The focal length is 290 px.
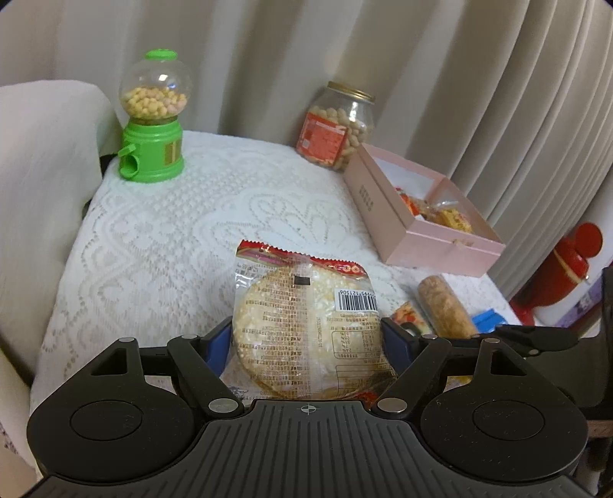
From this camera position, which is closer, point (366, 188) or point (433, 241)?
point (433, 241)

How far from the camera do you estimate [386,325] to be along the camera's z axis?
0.441ft

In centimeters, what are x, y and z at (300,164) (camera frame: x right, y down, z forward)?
(-1.4, -13.5, 43.9)

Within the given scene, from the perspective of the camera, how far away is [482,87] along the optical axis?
412mm

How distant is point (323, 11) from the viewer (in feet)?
1.086

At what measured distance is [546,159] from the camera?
554 mm

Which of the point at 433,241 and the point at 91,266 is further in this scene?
the point at 433,241

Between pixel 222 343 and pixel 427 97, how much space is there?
0.584 meters

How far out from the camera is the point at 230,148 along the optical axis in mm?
403

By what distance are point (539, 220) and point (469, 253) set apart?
0.707 meters

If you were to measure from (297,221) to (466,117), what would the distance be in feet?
1.381

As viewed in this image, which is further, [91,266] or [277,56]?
[277,56]

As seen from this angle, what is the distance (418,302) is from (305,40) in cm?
40.8

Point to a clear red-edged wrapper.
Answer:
(307, 318)

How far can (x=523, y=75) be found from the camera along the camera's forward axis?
0.379 m

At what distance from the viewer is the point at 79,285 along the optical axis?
0.165 metres

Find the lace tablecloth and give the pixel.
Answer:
(161, 245)

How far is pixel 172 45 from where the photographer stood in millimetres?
301

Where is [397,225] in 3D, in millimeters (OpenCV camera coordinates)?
(96, -28, 308)
